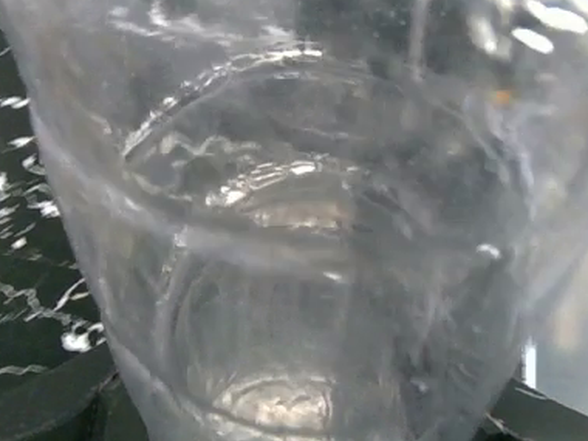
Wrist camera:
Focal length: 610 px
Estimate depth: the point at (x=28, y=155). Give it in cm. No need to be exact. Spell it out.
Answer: fifty centimetres
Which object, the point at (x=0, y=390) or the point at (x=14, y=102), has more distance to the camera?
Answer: the point at (x=14, y=102)
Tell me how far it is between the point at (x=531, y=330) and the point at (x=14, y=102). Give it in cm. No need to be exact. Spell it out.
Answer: forty-eight centimetres
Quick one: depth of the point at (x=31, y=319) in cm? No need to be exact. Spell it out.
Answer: forty-five centimetres
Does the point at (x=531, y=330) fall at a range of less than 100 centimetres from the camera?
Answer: yes
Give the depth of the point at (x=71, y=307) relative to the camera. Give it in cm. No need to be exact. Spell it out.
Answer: forty-six centimetres
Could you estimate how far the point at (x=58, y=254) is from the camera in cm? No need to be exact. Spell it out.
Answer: forty-seven centimetres
